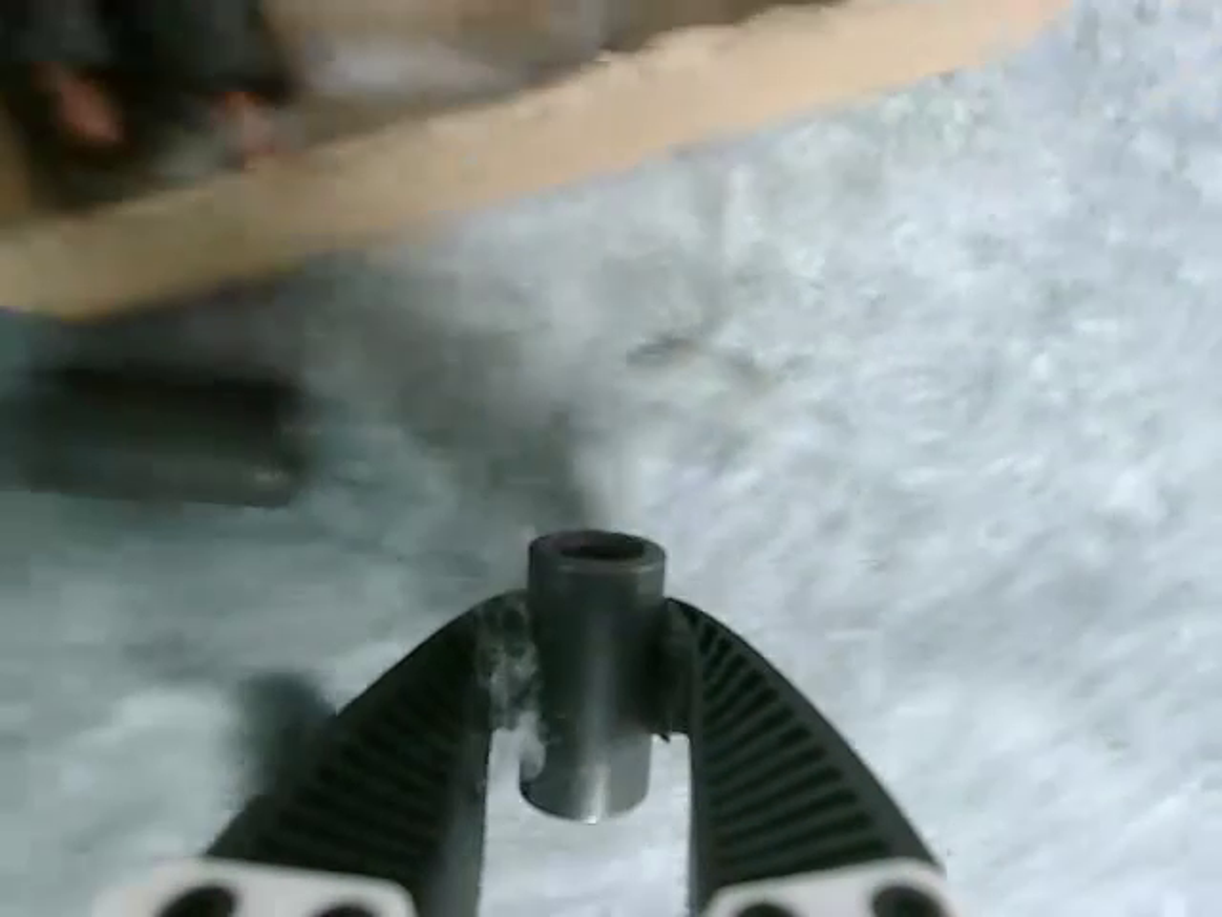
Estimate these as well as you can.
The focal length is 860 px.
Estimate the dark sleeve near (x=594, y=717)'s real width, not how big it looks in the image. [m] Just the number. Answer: 0.016
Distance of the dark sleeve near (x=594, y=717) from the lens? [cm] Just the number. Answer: 11.2
